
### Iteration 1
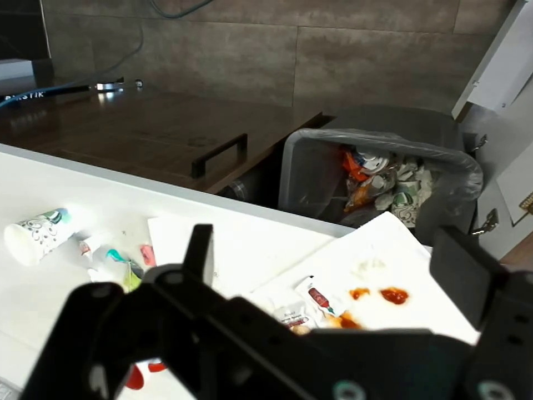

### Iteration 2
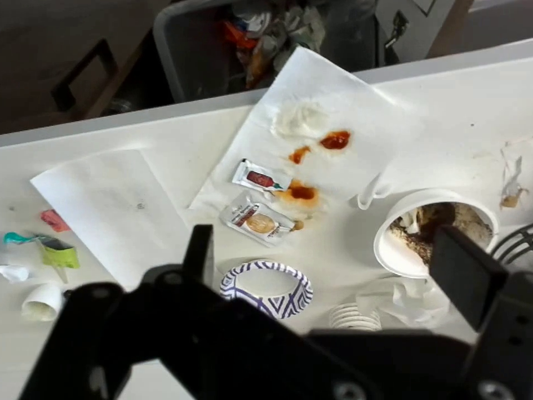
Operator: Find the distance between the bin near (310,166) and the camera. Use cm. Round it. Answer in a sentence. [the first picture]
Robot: The bin near (310,166) sits about 97 cm away.
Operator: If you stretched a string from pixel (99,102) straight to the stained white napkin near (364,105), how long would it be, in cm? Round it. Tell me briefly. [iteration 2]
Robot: Estimated: 40 cm.
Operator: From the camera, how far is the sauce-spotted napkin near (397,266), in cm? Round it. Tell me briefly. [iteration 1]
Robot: Roughly 56 cm from the viewpoint.
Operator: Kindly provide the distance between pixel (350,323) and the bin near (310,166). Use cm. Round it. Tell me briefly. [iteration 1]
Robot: Somewhere around 43 cm.
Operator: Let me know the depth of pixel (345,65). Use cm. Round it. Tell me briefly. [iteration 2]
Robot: 78 cm.
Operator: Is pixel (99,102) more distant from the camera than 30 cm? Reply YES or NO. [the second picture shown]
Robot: YES
